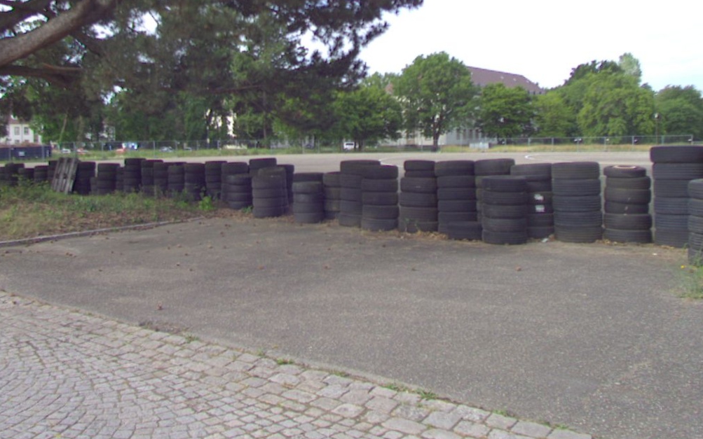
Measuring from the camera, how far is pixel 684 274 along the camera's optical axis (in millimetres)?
7626

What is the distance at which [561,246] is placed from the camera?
9.89 metres

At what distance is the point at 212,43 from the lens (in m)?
9.73

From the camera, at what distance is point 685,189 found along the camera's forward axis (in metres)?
9.42

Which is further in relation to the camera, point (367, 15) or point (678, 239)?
point (367, 15)

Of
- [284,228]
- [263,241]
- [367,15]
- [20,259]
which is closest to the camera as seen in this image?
[20,259]

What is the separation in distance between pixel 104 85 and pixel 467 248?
25.5 ft

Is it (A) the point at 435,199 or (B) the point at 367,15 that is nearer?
(A) the point at 435,199

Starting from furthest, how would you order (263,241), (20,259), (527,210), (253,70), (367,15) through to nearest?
1. (253,70)
2. (367,15)
3. (263,241)
4. (527,210)
5. (20,259)

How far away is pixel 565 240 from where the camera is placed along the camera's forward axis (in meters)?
10.3

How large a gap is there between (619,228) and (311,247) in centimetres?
423

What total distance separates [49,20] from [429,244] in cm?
1099

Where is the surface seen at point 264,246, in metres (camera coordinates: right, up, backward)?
(-1.29, -0.38, -10.30)

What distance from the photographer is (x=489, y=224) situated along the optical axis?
10077 millimetres

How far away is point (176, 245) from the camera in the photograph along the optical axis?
10.6m

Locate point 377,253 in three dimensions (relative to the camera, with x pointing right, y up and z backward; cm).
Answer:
(33, -43, -939)

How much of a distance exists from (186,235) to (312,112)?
5199mm

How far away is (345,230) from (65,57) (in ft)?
31.6

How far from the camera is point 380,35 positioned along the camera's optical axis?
14633mm

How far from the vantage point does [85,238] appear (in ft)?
37.7

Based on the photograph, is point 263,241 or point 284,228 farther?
point 284,228

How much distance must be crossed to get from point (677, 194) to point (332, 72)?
943 centimetres

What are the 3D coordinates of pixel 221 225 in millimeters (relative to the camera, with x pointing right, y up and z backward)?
(-2493, -113, -13295)
